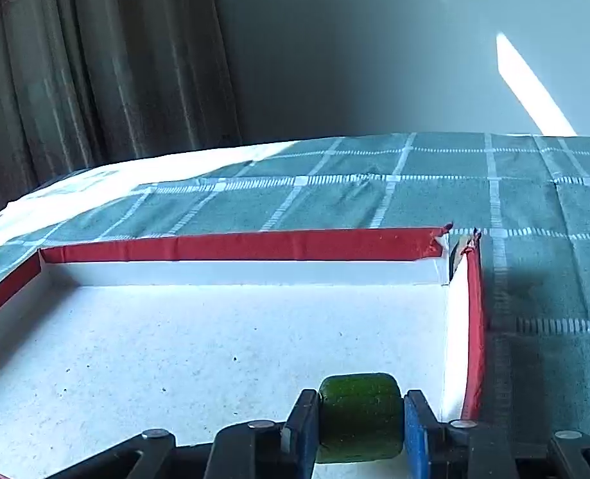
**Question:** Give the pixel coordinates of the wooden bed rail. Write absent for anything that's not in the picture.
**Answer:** absent

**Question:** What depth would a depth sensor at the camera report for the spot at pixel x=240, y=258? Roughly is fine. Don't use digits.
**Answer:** thirty centimetres

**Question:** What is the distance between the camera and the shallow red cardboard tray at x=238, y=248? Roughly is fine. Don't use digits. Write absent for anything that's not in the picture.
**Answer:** thirty centimetres

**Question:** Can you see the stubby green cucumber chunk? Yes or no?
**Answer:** yes

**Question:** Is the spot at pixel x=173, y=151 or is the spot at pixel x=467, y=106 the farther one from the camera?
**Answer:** the spot at pixel x=173, y=151

